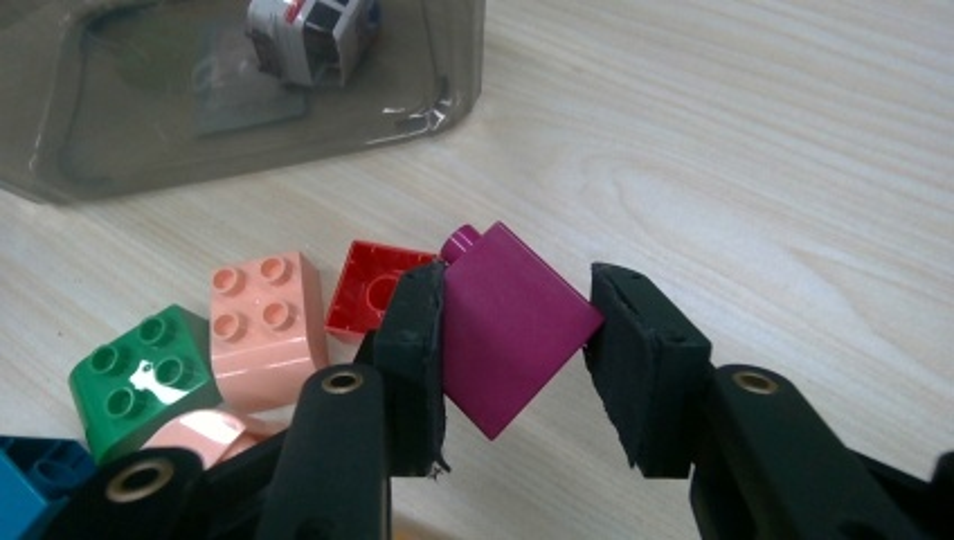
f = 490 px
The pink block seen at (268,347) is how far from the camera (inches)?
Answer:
6.1 inches
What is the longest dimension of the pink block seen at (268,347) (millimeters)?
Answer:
50 millimeters
